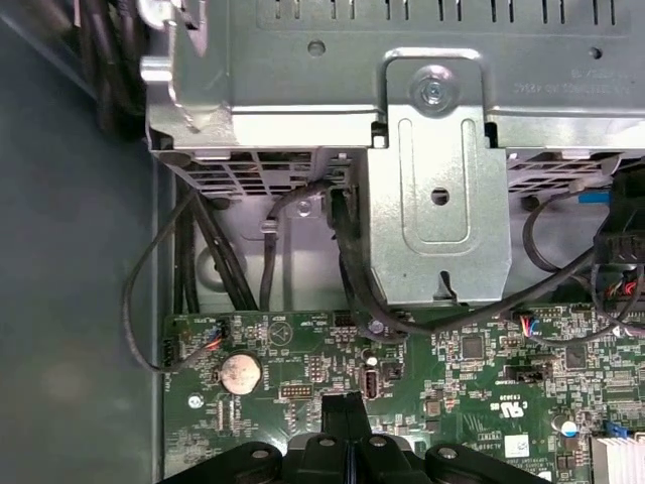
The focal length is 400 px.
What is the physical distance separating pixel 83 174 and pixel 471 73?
13.9 centimetres

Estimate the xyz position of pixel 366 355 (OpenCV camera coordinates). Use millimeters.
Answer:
(24, 57, 210)

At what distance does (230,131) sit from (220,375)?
12.5cm

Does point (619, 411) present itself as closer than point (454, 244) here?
No

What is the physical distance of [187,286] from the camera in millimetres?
221

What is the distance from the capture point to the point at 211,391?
205 millimetres

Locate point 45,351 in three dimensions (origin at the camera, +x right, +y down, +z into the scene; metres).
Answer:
(-0.080, 0.031, 0.115)

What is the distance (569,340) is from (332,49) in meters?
0.194

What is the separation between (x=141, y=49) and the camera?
0.116m

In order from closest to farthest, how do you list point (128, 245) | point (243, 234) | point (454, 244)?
point (454, 244)
point (128, 245)
point (243, 234)

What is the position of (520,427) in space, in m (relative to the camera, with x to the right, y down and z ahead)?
(0.107, 0.097, 0.212)

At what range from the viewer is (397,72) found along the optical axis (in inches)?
5.36

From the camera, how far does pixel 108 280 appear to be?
0.503 ft

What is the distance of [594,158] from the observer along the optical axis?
0.161 meters

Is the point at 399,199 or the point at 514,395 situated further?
the point at 514,395

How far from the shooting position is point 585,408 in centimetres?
21.5

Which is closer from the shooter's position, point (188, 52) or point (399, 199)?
point (188, 52)

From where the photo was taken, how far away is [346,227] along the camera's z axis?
0.481 feet

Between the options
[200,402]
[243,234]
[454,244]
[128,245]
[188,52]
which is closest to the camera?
[188,52]

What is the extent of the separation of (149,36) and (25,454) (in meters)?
0.120

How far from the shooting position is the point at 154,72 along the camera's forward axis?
0.075 meters

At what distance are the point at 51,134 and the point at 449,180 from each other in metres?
0.126

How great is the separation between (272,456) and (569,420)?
184 millimetres
